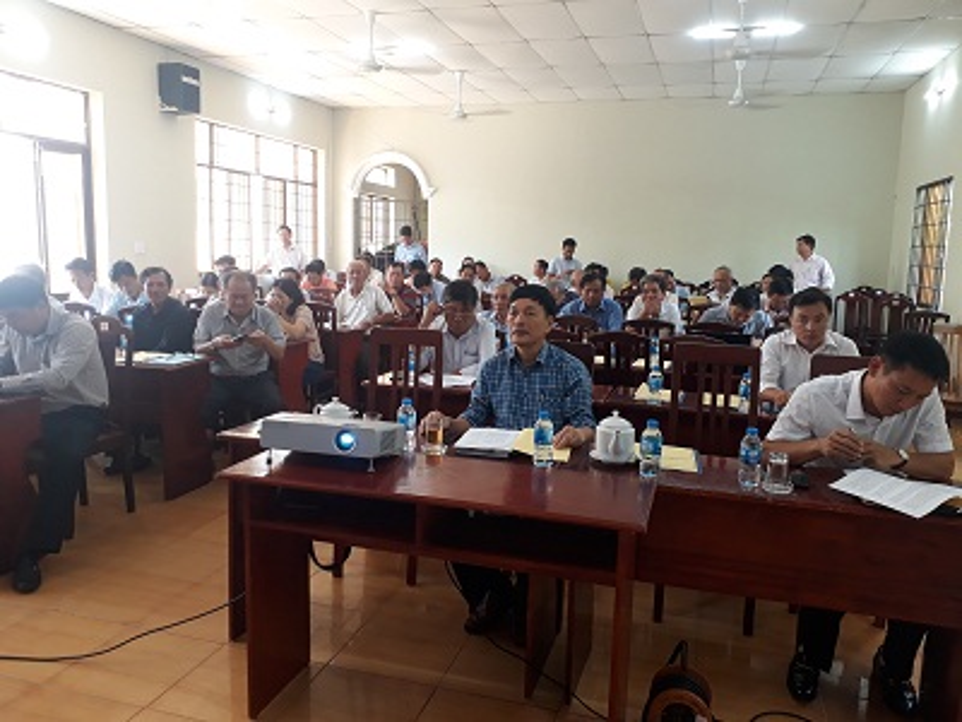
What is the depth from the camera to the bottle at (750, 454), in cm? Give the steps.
Opposite edges: (751, 426), (748, 490)
Physical span across the line of sight ≈ 18.8 cm
Span in the image = √((751 - 748)² + (490 - 426)²) = 64 px
Focal length ≈ 750 px
Distance = focal length × physical span / span in the image = 750 × 18.8 / 64 = 220.3 cm
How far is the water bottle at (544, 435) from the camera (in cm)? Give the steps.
Opposite edges: (543, 410), (543, 466)
Physical span across the line of sight ≈ 17.6 cm
Span in the image = 466 - 410 = 56 px
Distance = focal length × physical span / span in the image = 750 × 17.6 / 56 = 235.7 cm
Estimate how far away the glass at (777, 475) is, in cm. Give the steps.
Opposite edges: (777, 452), (777, 494)
Physical span across the line of sight ≈ 12.2 cm
Span in the image = 494 - 452 = 42 px
Distance = focal length × physical span / span in the image = 750 × 12.2 / 42 = 217.9 cm
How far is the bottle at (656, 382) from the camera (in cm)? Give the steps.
Opposite edges: (655, 366), (654, 402)
Physical span across the line of sight ≈ 16.2 cm
Span in the image = √((655 - 654)² + (402 - 366)²) = 36 px
Distance = focal length × physical span / span in the image = 750 × 16.2 / 36 = 337.5 cm
